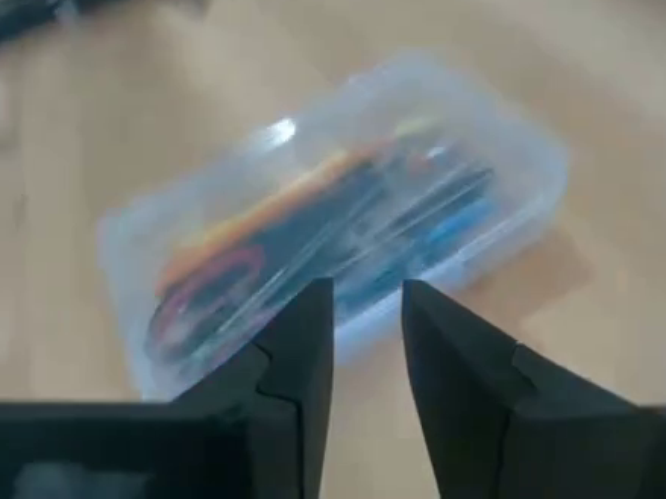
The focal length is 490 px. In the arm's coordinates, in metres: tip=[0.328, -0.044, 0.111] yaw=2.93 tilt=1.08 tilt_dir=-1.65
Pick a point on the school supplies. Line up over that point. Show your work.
School supplies: pixel (340, 226)
Where the gripper would land: (425, 462)
Gap right in the picture ≈ -0.032 m
Gap up in the picture ≈ 0.127 m
Picture right, in the arm's axes = (cos(yaw), sin(yaw)) = (cos(2.93), sin(2.93)) = (-0.978, 0.210)
Picture up, in the arm's axes = (-sin(yaw), cos(yaw)) = (-0.210, -0.978)
Move = gap right * picture right + gap up * picture up = -0.032 * (-0.978, 0.210) + 0.127 * (-0.210, -0.978) = (0.005, -0.131) m
Goal = tip + move = (0.328, -0.044) + (0.005, -0.131) = (0.333, -0.175) m
Distance to move = sqrt(0.005^2 + (-0.131)^2) = 0.131 m
Lined up before the move (within 0.02 m)? 0.131 >= 0.02, so no
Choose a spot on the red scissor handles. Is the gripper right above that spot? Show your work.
Red scissor handles: pixel (196, 295)
Where the gripper would land: (425, 462)
Gap right in the picture ≈ -0.115 m
Gap up in the picture ≈ 0.093 m
Picture right, in the arm's axes = (cos(yaw), sin(yaw)) = (cos(2.93), sin(2.93)) = (-0.978, 0.210)
Picture up, in the arm's axes = (-sin(yaw), cos(yaw)) = (-0.210, -0.978)
Move = gap right * picture right + gap up * picture up = -0.115 * (-0.978, 0.210) + 0.093 * (-0.210, -0.978) = (0.093, -0.115) m
Goal = tip + move = (0.328, -0.044) + (0.093, -0.115) = (0.421, -0.159) m
Distance to move = sqrt(0.093^2 + (-0.115)^2) = 0.148 m
Lined up (within 0.02 m)? 0.148 >= 0.02, so no
